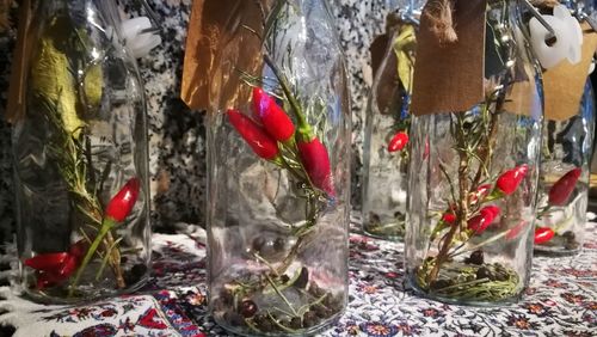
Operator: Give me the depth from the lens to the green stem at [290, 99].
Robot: approx. 35.3 cm
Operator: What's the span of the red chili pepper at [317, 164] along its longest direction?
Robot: approx. 2.6 cm
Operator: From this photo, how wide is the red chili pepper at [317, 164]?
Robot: approx. 1.1 cm
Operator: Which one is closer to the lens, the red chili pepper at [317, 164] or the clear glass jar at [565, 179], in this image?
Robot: the red chili pepper
